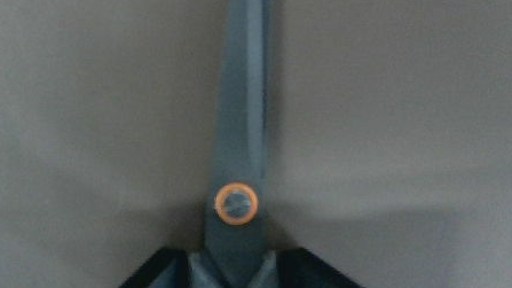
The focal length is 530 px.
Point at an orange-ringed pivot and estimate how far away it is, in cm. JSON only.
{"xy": [236, 203], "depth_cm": 13.0}
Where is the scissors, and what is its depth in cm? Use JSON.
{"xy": [243, 132], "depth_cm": 13.0}
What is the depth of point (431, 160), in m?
0.138
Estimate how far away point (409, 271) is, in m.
0.142
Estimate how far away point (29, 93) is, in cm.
13.8
